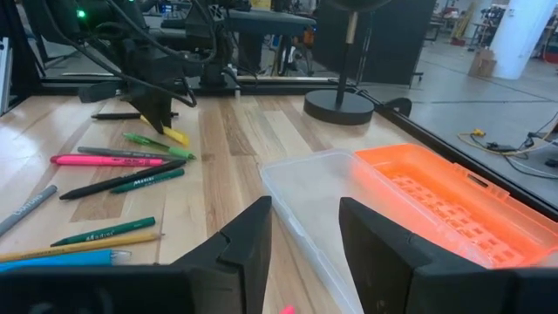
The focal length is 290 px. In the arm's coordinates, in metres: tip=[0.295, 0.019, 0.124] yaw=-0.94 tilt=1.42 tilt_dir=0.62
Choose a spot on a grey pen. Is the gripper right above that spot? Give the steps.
Grey pen: at (31, 204)
Where the gripper would land: below the picture
Offset right in the picture ≈ -0.255 m
Offset up in the picture ≈ 0.144 m
Picture right, in the arm's axes = (cos(yaw), sin(yaw)) = (cos(-0.94), sin(-0.94)) = (0.590, -0.808)
Picture up, in the arm's axes = (-sin(yaw), cos(yaw)) = (0.808, 0.590)
Move = offset right * picture right + offset up * picture up = -0.255 * (0.590, -0.808) + 0.144 * (0.808, 0.590) = (-0.034, 0.291) m
Target = tip + move = (0.295, 0.019) + (-0.034, 0.291) = (0.261, 0.310) m
Length of the move = sqrt((-0.034)^2 + 0.291^2) = 0.293 m
Lined up (within 0.02 m)? 0.293 >= 0.02, so no
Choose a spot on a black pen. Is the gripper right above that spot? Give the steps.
Black pen: at (117, 181)
Where the gripper would land: below the picture
Offset right in the picture ≈ -0.193 m
Offset up in the picture ≈ 0.194 m
Picture right, in the arm's axes = (cos(yaw), sin(yaw)) = (cos(-0.94), sin(-0.94)) = (0.590, -0.808)
Picture up, in the arm's axes = (-sin(yaw), cos(yaw)) = (0.808, 0.590)
Move = offset right * picture right + offset up * picture up = -0.193 * (0.590, -0.808) + 0.194 * (0.808, 0.590) = (0.043, 0.270) m
Target = tip + move = (0.295, 0.019) + (0.043, 0.270) = (0.338, 0.289) m
Length of the move = sqrt(0.043^2 + 0.270^2) = 0.273 m
Lined up (within 0.02 m)? 0.273 >= 0.02, so no
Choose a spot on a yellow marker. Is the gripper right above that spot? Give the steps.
Yellow marker: at (125, 240)
Where the gripper would land: below the picture
Offset right in the picture ≈ -0.141 m
Offset up in the picture ≈ 0.107 m
Picture right, in the arm's axes = (cos(yaw), sin(yaw)) = (cos(-0.94), sin(-0.94)) = (0.590, -0.808)
Picture up, in the arm's axes = (-sin(yaw), cos(yaw)) = (0.808, 0.590)
Move = offset right * picture right + offset up * picture up = -0.141 * (0.590, -0.808) + 0.107 * (0.808, 0.590) = (0.003, 0.177) m
Target = tip + move = (0.295, 0.019) + (0.003, 0.177) = (0.298, 0.196) m
Length of the move = sqrt(0.003^2 + 0.177^2) = 0.177 m
Lined up (within 0.02 m)? 0.177 >= 0.02, so no
